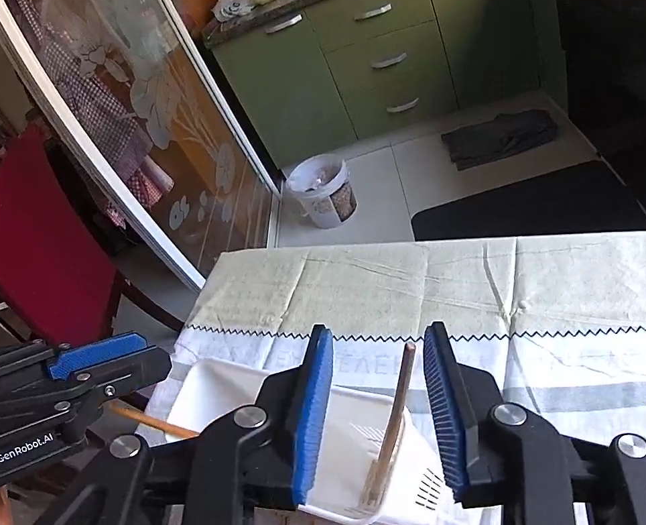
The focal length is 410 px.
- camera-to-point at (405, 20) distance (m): 1.388
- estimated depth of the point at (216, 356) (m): 0.478
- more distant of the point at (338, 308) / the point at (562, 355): point at (338, 308)
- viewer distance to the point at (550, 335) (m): 0.325
